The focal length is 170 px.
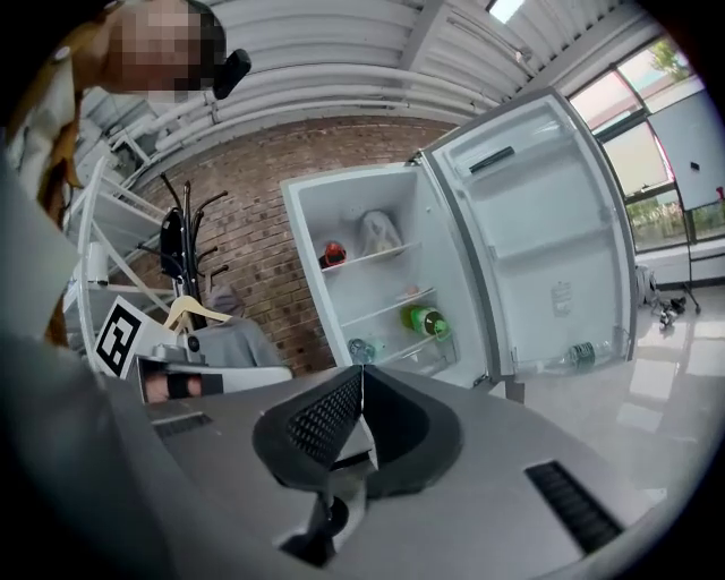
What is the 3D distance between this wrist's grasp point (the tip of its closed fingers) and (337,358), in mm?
347

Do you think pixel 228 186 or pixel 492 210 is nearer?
pixel 492 210

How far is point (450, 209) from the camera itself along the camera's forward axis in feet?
1.502

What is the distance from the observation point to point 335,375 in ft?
0.310

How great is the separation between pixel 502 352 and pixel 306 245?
653 millimetres

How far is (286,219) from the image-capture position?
37.48 inches

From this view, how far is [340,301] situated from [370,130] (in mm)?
1420

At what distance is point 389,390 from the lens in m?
0.081

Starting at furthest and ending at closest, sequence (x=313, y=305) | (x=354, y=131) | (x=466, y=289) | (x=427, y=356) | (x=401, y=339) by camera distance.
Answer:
(x=354, y=131) → (x=313, y=305) → (x=401, y=339) → (x=427, y=356) → (x=466, y=289)

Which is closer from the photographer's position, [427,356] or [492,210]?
[492,210]

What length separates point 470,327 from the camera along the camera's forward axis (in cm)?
53.3

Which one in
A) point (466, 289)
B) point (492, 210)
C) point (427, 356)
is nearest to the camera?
point (492, 210)

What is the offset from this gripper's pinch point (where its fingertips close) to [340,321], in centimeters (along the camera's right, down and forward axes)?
(-10.7, 11.7, 73.5)

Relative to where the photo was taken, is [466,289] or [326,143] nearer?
[466,289]

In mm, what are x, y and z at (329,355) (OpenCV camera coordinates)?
(-198, 395, 945)

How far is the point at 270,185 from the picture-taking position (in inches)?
36.98

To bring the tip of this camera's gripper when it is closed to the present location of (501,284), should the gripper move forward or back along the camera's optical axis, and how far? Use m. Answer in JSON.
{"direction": "forward", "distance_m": 0.291}

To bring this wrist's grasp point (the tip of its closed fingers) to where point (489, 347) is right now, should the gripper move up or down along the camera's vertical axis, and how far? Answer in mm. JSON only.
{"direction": "down", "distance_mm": 141}

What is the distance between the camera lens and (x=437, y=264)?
0.605 metres

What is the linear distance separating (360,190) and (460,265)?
41.3 cm

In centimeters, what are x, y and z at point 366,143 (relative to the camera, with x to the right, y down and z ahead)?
(2.6, -113.0, 111.0)

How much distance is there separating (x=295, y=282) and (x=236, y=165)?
3.200 ft

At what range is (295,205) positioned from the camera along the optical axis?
0.420 m

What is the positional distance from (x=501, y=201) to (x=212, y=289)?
0.911 meters

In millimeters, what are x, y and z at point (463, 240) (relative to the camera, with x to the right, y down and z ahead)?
(299, -138, 456)

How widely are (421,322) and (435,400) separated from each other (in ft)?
2.013

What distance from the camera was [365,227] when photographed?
74.0cm
